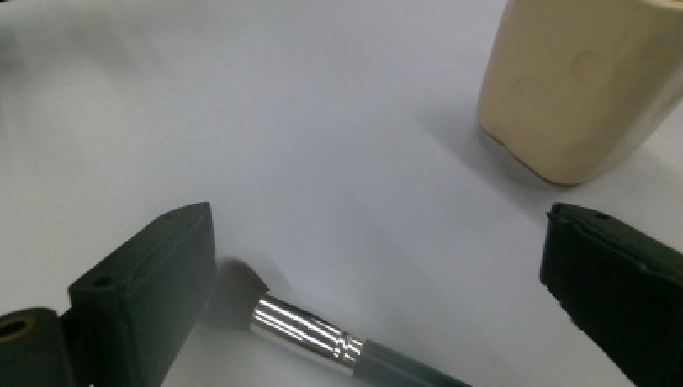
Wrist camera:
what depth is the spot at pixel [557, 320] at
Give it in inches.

Around 6.7in.

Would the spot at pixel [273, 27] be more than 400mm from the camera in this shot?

No.

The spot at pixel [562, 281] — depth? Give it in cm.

Around 8.7cm.

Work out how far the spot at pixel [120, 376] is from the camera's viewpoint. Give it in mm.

Around 59mm.

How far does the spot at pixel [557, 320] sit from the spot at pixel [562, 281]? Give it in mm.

Around 104mm.

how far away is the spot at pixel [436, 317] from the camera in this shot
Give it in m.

Around 0.175m.

